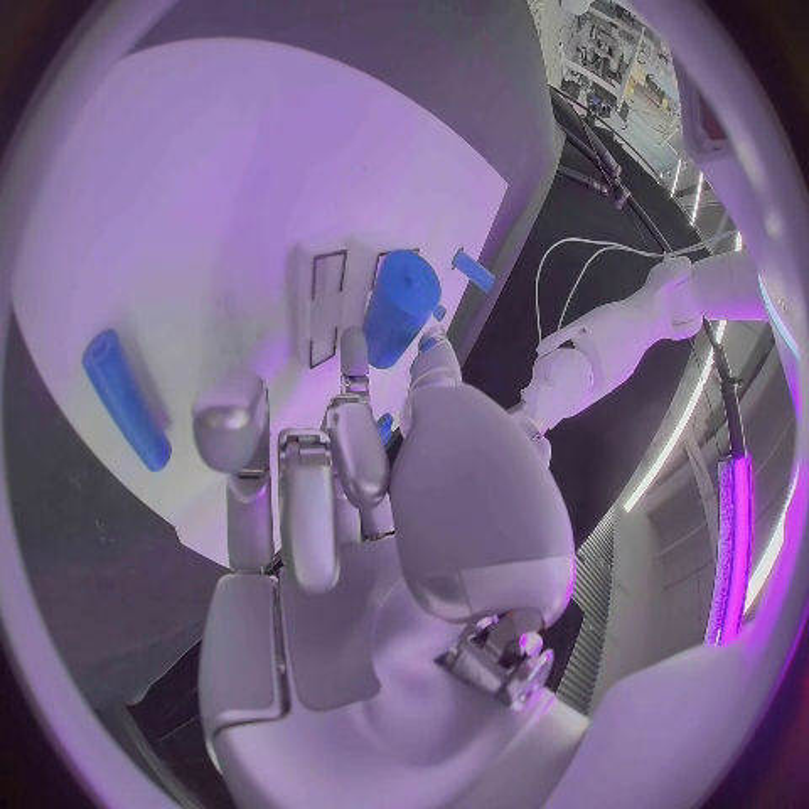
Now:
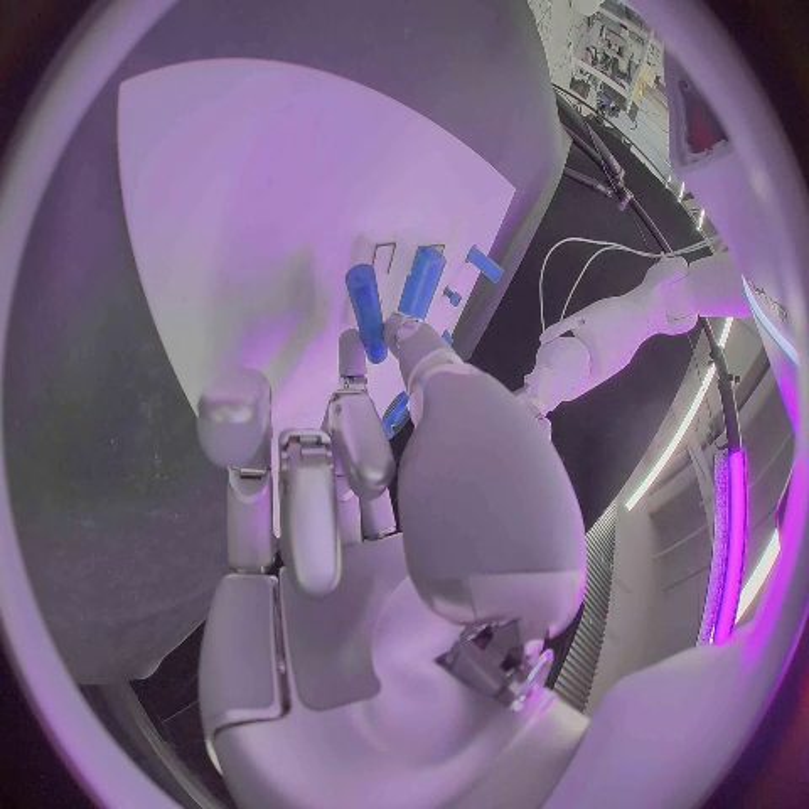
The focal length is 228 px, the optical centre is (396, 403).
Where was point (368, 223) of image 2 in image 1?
[306, 228]
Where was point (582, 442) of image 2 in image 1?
[581, 450]
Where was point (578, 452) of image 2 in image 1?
[577, 460]
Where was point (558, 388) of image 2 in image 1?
[558, 404]
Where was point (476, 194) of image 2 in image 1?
[460, 188]
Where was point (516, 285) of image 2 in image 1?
[510, 291]
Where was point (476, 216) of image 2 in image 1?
[461, 215]
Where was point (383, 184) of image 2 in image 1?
[323, 173]
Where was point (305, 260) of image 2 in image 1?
[218, 289]
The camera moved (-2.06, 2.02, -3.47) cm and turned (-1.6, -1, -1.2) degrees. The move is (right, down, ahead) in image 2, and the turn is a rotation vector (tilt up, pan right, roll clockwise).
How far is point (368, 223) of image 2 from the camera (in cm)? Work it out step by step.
Match in image 1: (306, 228)
Lens distortion: too large to triangulate
Estimated depth: about 11.9 cm
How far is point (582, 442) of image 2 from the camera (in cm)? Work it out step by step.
Match in image 1: (581, 450)
Lens distortion: too large to triangulate
Estimated depth: about 87.4 cm
